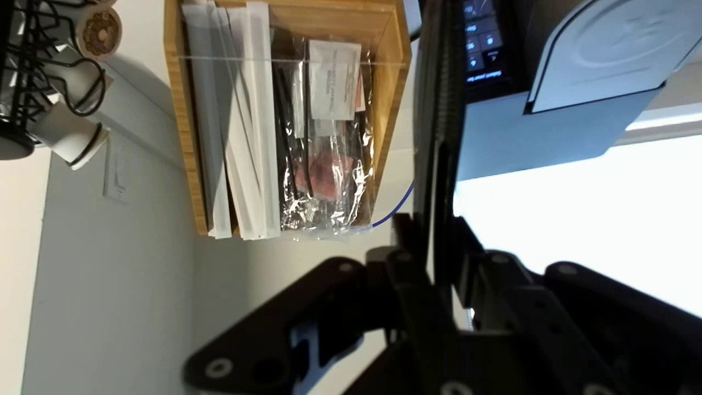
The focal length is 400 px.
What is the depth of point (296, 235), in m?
0.412
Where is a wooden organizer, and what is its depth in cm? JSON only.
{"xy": [366, 21], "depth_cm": 31.8}
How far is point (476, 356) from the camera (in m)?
0.083
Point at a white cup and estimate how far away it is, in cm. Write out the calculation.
Pixel: (74, 137)
Edge pixels: (53, 151), (82, 117)
Apparent span = sqrt((82 - 53)**2 + (151 - 117)**2) = 45 px
Real span ~ 3.9 cm
Distance from the camera = focal length * real span / apparent span = 400 * 3.9 / 45 = 34.7 cm
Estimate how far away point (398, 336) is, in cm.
10.2
